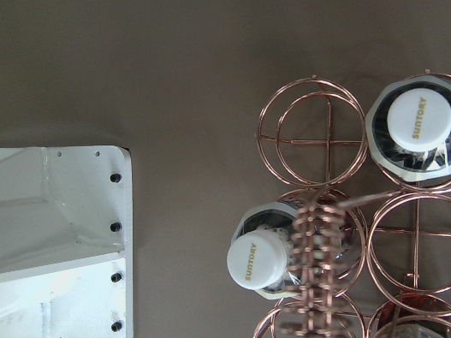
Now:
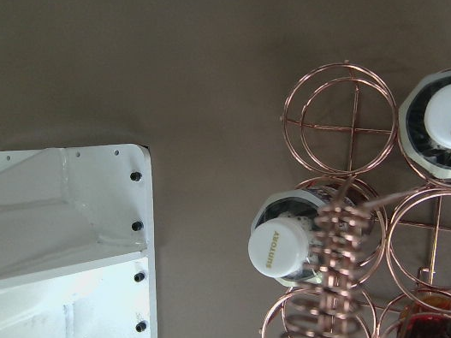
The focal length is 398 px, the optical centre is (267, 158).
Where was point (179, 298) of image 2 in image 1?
[155, 299]
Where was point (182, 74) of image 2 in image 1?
[165, 78]
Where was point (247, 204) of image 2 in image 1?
[225, 209]
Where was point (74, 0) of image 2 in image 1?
[59, 0]
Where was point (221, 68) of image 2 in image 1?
[203, 74]
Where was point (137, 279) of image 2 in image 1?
[114, 279]
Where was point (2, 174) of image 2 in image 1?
out of view
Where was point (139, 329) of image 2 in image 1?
[114, 328]
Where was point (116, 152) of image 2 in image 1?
[97, 153]
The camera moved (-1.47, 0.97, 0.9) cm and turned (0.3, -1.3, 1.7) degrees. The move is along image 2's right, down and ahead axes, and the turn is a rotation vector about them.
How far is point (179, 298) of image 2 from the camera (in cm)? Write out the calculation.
Match in image 1: (155, 299)
Lens distortion: small
Without the rotation = (155, 299) rotated by (-0.3, 1.3, -1.7) degrees = (169, 304)
Disparity in x = 169 - 179 = -10 px
Pixels from centre = 169 - 267 = -98 px
Depth = (focal length * move right - pixels from centre * move ahead) / disparity = (398 * (-1.47) - (-98) * 0.9) / (-10) = (-585.06 - (-88.2)) / (-10) = -496.86 / (-10) = 49.7 cm
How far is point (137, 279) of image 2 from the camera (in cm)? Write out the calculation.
Match in image 1: (114, 279)
Lens distortion: small
Without the rotation = (114, 279) rotated by (-0.3, 1.3, -1.7) degrees = (128, 285)
Disparity in x = 128 - 137 = -9 px, too small to triangulate
Depth ≈ 50.1 cm
